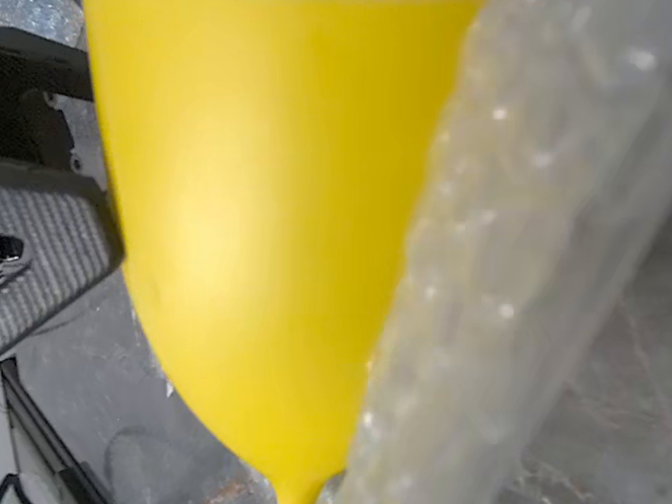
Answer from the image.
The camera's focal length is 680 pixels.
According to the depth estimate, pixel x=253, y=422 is 12 cm from the camera.
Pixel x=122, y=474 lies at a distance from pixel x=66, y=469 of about 14 cm.
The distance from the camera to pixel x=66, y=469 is 55 cm.
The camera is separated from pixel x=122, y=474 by 44 cm.
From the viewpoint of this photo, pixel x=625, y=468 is 14 cm away.
